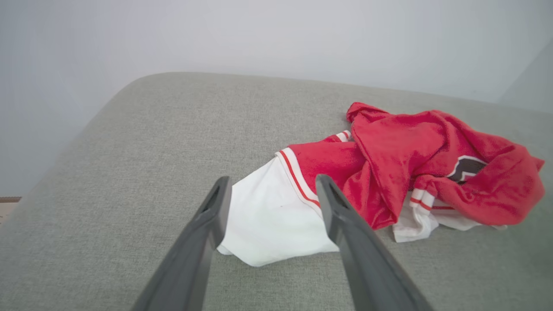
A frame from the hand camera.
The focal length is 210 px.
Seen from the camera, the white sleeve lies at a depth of 20.8 centimetres.
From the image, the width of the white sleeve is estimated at 8.9 centimetres.
